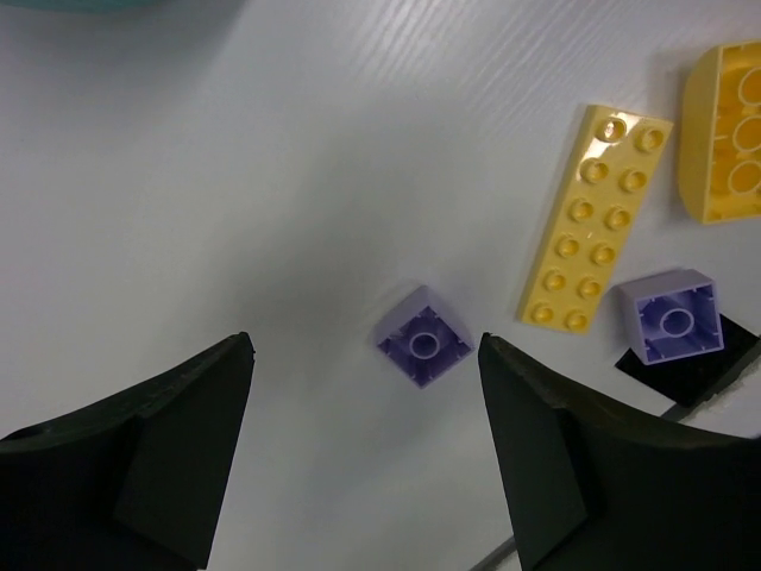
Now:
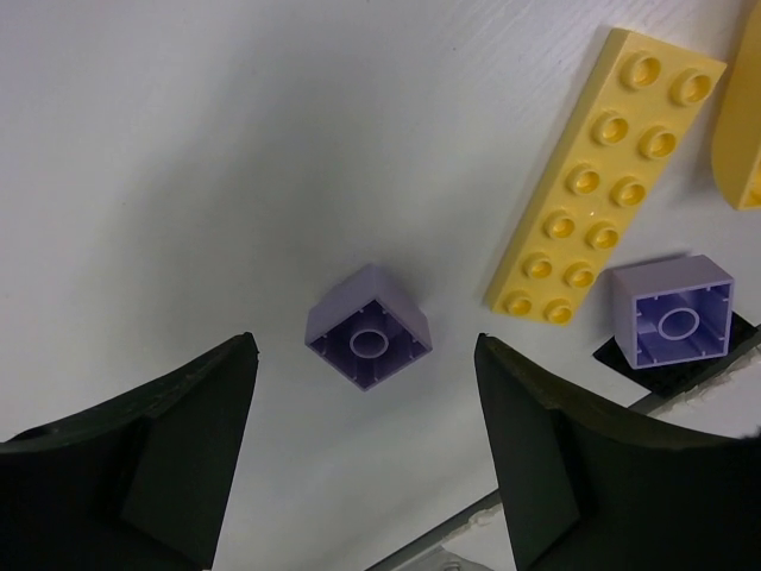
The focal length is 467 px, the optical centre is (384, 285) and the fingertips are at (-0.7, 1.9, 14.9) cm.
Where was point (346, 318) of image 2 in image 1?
[406, 322]
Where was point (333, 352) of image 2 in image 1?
[396, 352]
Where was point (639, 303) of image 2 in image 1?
[639, 305]
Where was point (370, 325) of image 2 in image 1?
[425, 329]
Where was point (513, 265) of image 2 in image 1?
[535, 282]
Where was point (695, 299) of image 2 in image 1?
[689, 304]
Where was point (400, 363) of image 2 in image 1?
[449, 362]
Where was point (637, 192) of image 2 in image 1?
[624, 217]
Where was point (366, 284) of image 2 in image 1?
[421, 296]
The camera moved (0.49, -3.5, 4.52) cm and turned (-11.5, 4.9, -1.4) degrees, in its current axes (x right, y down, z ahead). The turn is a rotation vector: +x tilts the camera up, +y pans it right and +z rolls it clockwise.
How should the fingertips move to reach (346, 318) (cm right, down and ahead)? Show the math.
Match in image 1: (406, 322)
Lens distortion: small
Without the rotation = (406, 322) rotated by (11.5, -4.9, 1.4) degrees = (366, 228)
Parallax in y = 228 - 318 = -90 px
Pixels from centre = 228 - 285 = -57 px
Depth = (focal length * move down - pixels from centre * move ahead) / parallax = (467 * (-3.5) - (-57) * 4.52) / (-90) = (-1634.5 - (-257.64)) / (-90) = -1376.86 / (-90) = 15.3 cm
Right of the camera = (x - centre x) * depth / focal length = (346 - 384) * 15.3 / 467 = -1.2 cm
Down from the camera = (y - centre y) * depth / focal length = (318 - 285) * 15.3 / 467 = 1.1 cm
From the fingertips = (right, down, depth) - fingertips = (-1.2, 1.1, 15.3) - (-0.7, 1.9, 14.9) = (-0.5, -0.8, 0.4) cm
Is that point where the fingertips would close? maybe
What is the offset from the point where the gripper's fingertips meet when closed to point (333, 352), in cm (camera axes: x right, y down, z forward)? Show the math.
Match in image 1: (396, 352)
Lens distortion: small
Without the rotation = (396, 352) rotated by (11.5, -4.9, 1.4) degrees = (355, 258)
Parallax in y = 258 - 352 = -94 px
Pixels from centre = 258 - 285 = -27 px
Depth = (focal length * move down - pixels from centre * move ahead) / parallax = (467 * (-3.5) - (-27) * 4.52) / (-94) = (-1634.5 - (-122.04)) / (-94) = -1512.46 / (-94) = 16.1 cm
Right of the camera = (x - centre x) * depth / focal length = (333 - 384) * 16.1 / 467 = -1.8 cm
Down from the camera = (y - centre y) * depth / focal length = (352 - 285) * 16.1 / 467 = 2.3 cm
From the fingertips = (right, down, depth) - fingertips = (-1.8, 2.3, 16.1) - (-0.7, 1.9, 14.9) = (-1.1, 0.4, 1.2) cm
Is that point where the fingertips would close? maybe
